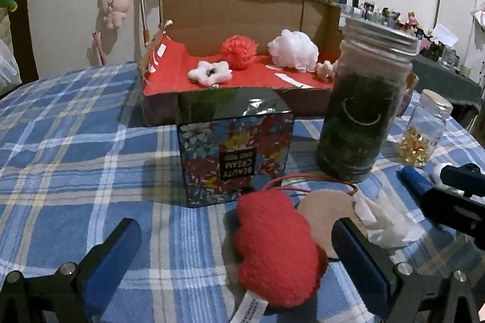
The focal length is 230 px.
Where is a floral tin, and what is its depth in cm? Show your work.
Position in the image: (235, 156)
Endpoints: (180, 150), (290, 139)
Span in pixels = √((290 − 180)² + (150 − 139)²) = 111 px
Real span ≈ 6.7 cm
Depth = focal length × real span ÷ span in pixels = 230 × 6.7 ÷ 111 = 13.9 cm
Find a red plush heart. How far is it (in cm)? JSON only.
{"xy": [277, 254], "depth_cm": 10.0}
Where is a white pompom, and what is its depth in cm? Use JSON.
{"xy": [294, 48], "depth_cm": 36.1}
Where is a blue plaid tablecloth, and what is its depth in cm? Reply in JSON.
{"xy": [46, 156], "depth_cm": 18.0}
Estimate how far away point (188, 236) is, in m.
0.134
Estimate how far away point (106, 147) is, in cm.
19.6
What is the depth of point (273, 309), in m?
0.100
